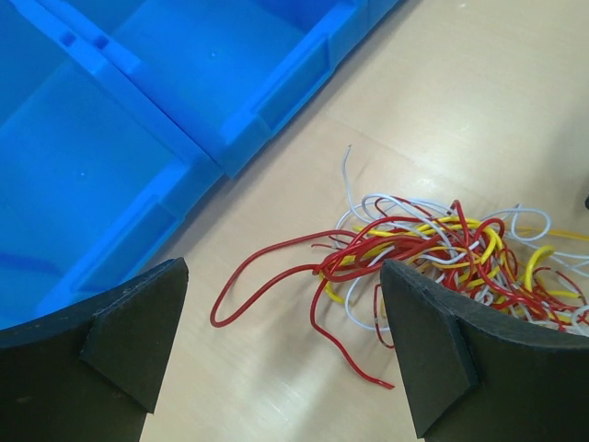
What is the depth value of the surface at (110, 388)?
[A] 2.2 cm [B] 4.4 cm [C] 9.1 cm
C
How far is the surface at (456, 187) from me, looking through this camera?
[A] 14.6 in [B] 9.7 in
B
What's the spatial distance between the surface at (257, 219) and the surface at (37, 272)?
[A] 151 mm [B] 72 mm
A
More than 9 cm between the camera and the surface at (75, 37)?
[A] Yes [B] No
A
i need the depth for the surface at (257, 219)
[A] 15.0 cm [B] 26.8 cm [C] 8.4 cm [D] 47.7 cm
B
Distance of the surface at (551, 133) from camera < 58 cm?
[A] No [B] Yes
B
